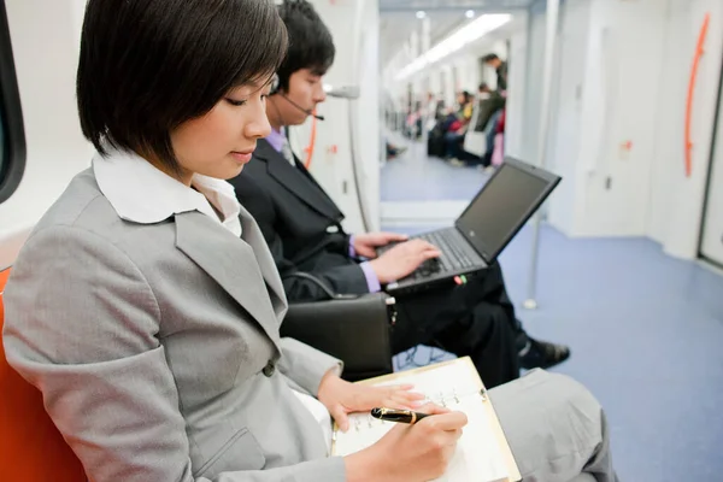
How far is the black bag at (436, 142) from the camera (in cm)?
516.4
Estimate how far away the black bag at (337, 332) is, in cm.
116.4
